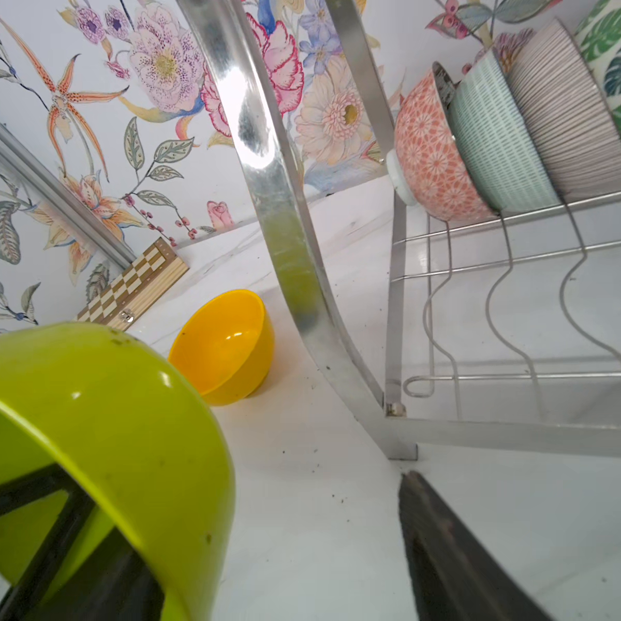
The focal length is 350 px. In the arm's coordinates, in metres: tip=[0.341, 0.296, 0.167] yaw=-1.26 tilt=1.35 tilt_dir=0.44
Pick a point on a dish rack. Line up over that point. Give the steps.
Dish rack: at (589, 326)
Where the gripper would land: (428, 597)
Gap right in the image ≈ 0.141 m
Gap up in the image ≈ 0.115 m
Image right, in the arm's axes = (cos(yaw), sin(yaw)) = (cos(-1.26), sin(-1.26)) = (0.306, -0.952)
Image up, in the arm's axes = (-sin(yaw), cos(yaw)) = (0.952, 0.306)
Move = gap right × image right + gap up × image up = 0.141 × (0.306, -0.952) + 0.115 × (0.952, 0.306) = (0.153, -0.099) m
Target = tip + move = (0.341, 0.296) + (0.153, -0.099) = (0.494, 0.197) m
Distance to move = √(0.153² + (-0.099)²) = 0.182 m
Lined up to begin with (within 0.02 m)? 0.182 ≥ 0.02, so no
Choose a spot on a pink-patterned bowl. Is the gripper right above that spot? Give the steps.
Pink-patterned bowl: at (427, 171)
Where the gripper would land: (428, 597)
Gap right in the image ≈ 0.088 m
Gap up in the image ≈ 0.193 m
Image right, in the arm's axes = (cos(yaw), sin(yaw)) = (cos(-1.26), sin(-1.26)) = (0.306, -0.952)
Image up, in the arm's axes = (-sin(yaw), cos(yaw)) = (0.952, 0.306)
Move = gap right × image right + gap up × image up = 0.088 × (0.306, -0.952) + 0.193 × (0.952, 0.306) = (0.211, -0.025) m
Target = tip + move = (0.341, 0.296) + (0.211, -0.025) = (0.552, 0.271) m
Distance to move = √(0.211² + (-0.025)²) = 0.212 m
Lined up (within 0.02 m)? 0.212 ≥ 0.02, so no
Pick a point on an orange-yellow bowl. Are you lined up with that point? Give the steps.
Orange-yellow bowl: at (223, 345)
Where the gripper would land: (428, 597)
Gap right in the image ≈ -0.146 m
Gap up in the image ≈ 0.206 m
Image right, in the arm's axes = (cos(yaw), sin(yaw)) = (cos(-1.26), sin(-1.26)) = (0.306, -0.952)
Image up, in the arm's axes = (-sin(yaw), cos(yaw)) = (0.952, 0.306)
Move = gap right × image right + gap up × image up = -0.146 × (0.306, -0.952) + 0.206 × (0.952, 0.306) = (0.151, 0.202) m
Target = tip + move = (0.341, 0.296) + (0.151, 0.202) = (0.492, 0.498) m
Distance to move = √(0.151² + 0.202²) = 0.252 m
Lined up (within 0.02 m)? 0.252 ≥ 0.02, so no
